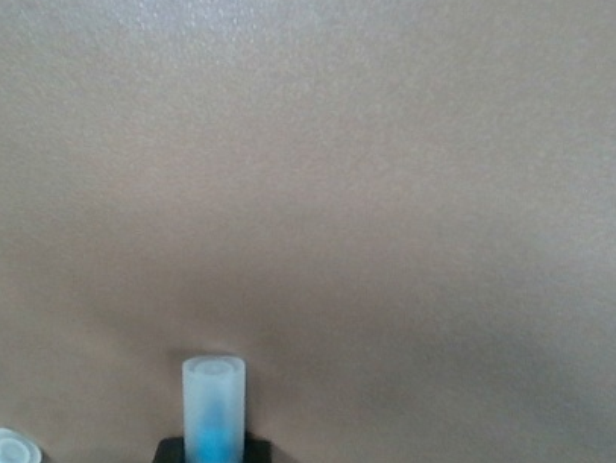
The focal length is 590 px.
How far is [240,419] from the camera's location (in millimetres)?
143

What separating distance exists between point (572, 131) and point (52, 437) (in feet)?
0.504

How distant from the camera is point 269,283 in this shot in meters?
0.147

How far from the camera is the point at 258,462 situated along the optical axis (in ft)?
0.461

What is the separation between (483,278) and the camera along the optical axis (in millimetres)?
147

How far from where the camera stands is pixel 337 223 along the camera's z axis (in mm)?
145

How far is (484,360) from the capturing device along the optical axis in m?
0.151

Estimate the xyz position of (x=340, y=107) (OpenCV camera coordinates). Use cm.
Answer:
(0.7, -2.9, 14.0)

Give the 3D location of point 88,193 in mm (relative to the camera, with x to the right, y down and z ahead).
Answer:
(-55, -9, 143)

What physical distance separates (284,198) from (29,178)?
6.4 centimetres

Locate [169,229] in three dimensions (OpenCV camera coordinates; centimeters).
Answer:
(-3.5, 0.0, 14.4)

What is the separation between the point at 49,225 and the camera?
144 millimetres

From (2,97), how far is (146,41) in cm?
3.8

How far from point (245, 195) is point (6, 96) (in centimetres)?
6.3

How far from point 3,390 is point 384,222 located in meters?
0.111

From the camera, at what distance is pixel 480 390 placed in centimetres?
15.2

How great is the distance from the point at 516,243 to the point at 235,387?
7.6cm

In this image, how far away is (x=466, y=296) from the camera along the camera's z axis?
0.148 metres
